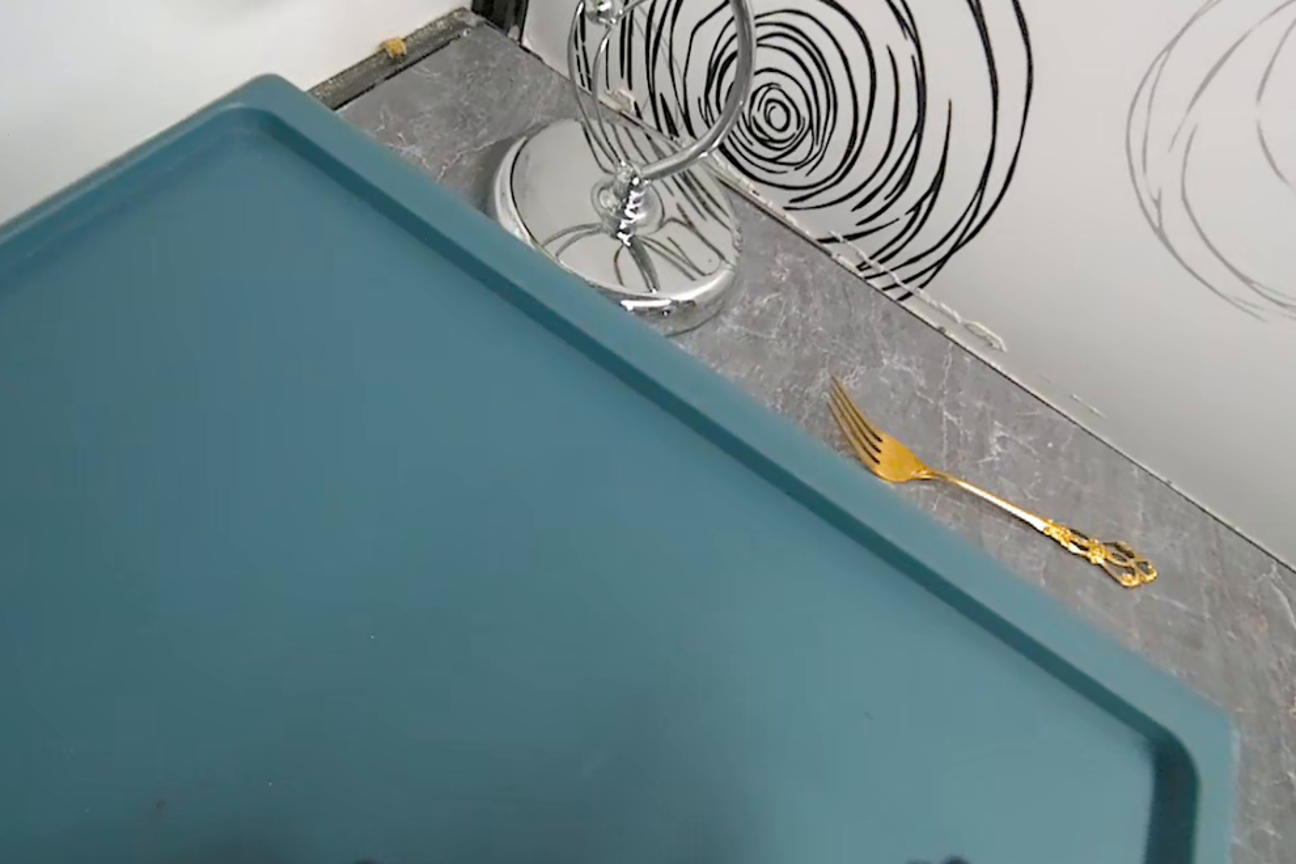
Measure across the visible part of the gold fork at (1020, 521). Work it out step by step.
Physical size ≈ 18.2 cm
Edge pixels: (834, 416), (1137, 587)
Size in pixels = √((1137 − 834)² + (587 − 416)²) = 348 px
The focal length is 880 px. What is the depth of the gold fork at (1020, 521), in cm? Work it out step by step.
Distance from the camera = focal length × physical size ÷ size in pixels = 880 × 18.2 ÷ 348 = 46.0 cm
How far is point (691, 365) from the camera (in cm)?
15.4
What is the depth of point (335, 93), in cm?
52.9
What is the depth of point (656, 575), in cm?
13.6
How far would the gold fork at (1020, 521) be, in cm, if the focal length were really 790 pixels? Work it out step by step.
Distance from the camera = focal length × physical size ÷ size in pixels = 790 × 18.2 ÷ 348 = 41.3 cm
